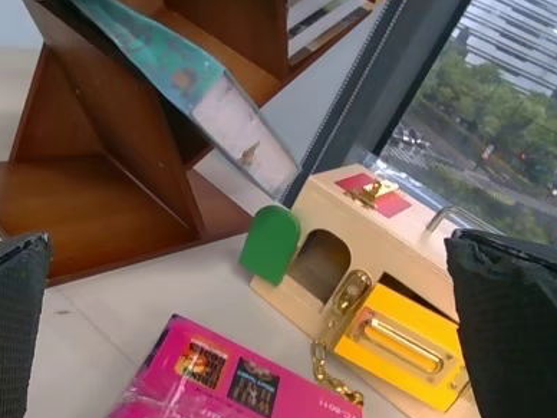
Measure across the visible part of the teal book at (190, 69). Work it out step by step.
Actual size ≈ 2.9 cm
Edges: (165, 96), (207, 52)
Apparent size = √((207 − 165)² + (96 − 52)²) = 61 px
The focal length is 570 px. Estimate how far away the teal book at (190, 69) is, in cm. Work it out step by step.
Depth = focal length × actual size / apparent size = 570 × 2.9 / 61 = 27.1 cm
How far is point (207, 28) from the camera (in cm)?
49.6
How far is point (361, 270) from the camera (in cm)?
43.5
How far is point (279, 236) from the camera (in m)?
0.459
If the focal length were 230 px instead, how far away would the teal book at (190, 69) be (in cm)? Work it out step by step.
Depth = focal length × actual size / apparent size = 230 × 2.9 / 61 = 10.9 cm
